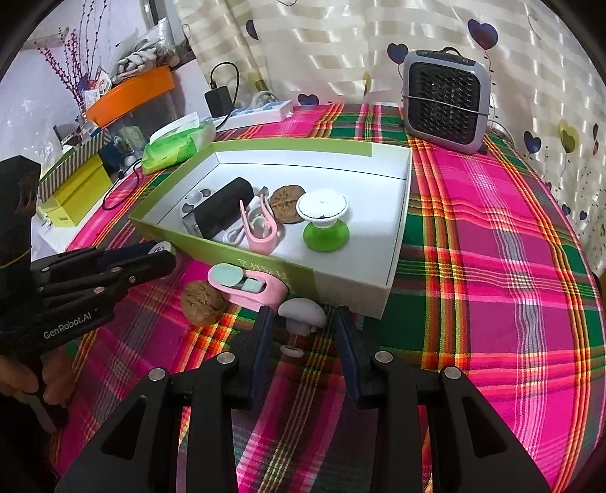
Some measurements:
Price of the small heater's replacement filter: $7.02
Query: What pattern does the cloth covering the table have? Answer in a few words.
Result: Colourful plaid
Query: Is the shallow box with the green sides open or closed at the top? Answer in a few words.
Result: Open at the top
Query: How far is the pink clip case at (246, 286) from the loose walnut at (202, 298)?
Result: around 2.8 centimetres
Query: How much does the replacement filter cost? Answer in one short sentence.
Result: The replacement filter costs $7.02.
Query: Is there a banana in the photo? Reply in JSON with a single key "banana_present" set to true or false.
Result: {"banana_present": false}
